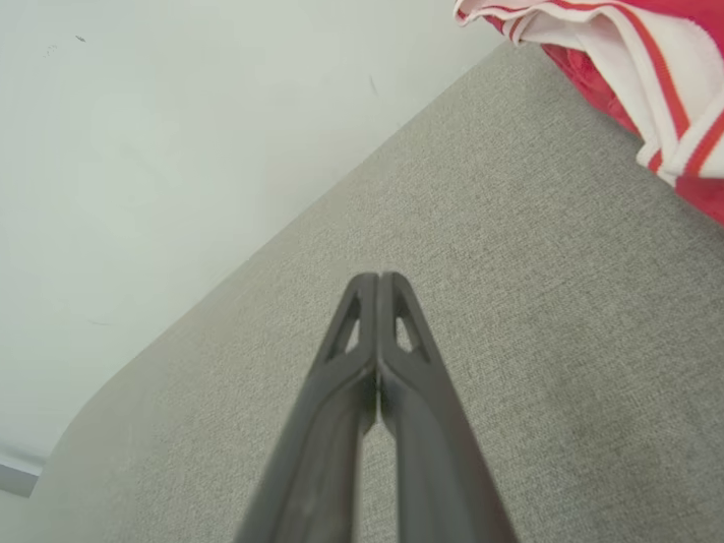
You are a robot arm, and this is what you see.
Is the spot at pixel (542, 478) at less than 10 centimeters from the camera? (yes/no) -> No
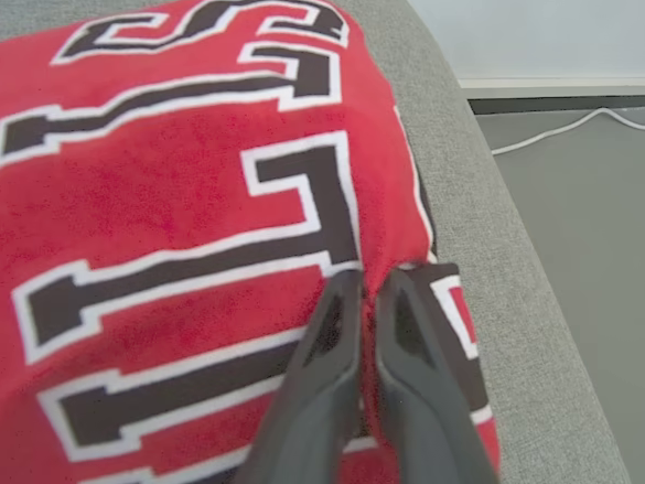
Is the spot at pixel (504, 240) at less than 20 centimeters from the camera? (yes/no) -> No
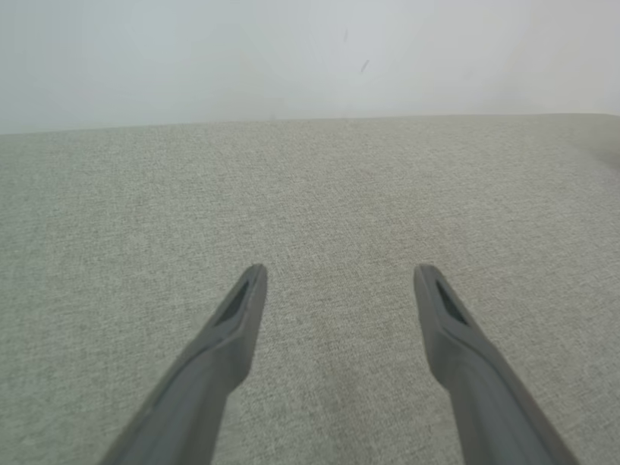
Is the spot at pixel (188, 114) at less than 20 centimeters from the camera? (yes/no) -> No
